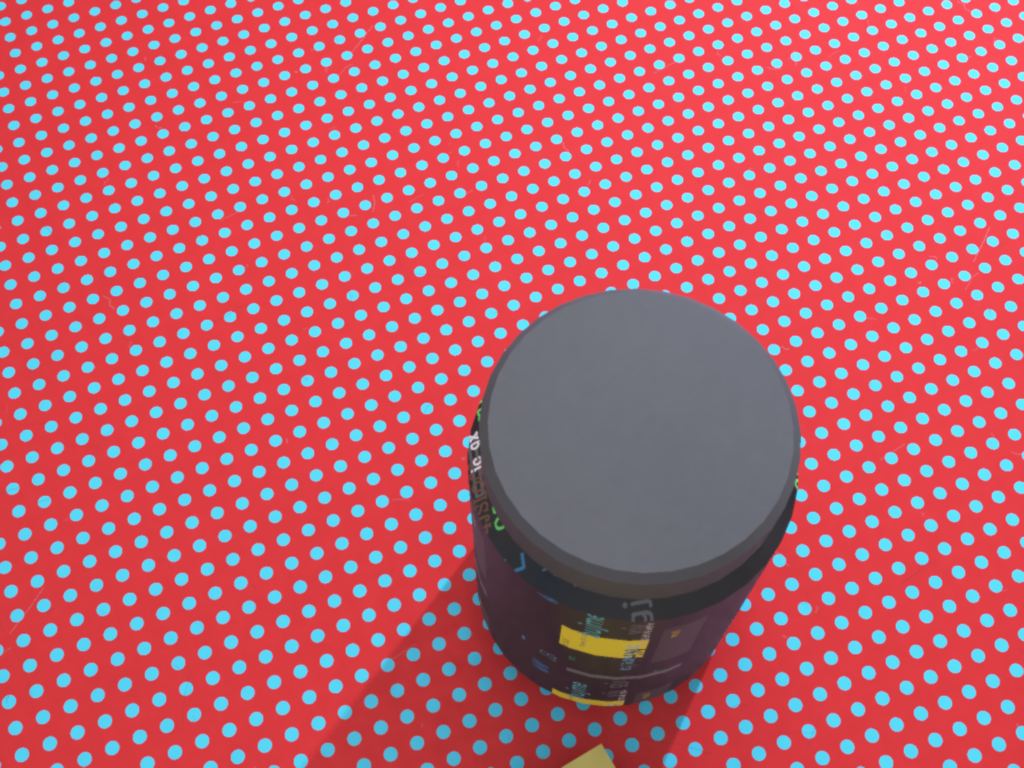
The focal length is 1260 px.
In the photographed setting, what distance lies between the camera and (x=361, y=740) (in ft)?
1.198

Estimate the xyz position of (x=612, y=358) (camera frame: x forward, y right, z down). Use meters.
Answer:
(0.284, 0.023, -0.006)

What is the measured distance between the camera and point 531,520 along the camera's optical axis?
0.268m

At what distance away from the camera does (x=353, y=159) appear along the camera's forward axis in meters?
0.452

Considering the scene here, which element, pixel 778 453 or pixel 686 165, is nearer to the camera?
pixel 778 453

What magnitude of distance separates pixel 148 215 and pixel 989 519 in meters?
0.299

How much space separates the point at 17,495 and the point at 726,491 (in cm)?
23.9

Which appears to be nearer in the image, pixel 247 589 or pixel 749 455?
pixel 749 455

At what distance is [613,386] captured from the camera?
11.07 inches

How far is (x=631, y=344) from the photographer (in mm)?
286

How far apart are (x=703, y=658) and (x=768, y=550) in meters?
0.077

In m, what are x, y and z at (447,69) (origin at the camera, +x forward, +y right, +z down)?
(0.470, -0.024, -0.117)

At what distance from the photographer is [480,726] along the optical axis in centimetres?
36.7

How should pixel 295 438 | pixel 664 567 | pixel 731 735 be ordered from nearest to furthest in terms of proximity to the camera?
pixel 664 567
pixel 731 735
pixel 295 438

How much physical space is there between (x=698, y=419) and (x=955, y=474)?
160 millimetres

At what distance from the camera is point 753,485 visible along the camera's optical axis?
271 mm

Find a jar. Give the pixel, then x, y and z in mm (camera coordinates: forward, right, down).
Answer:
[627, 491], at (271, 25, 23)

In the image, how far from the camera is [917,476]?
40.1 centimetres
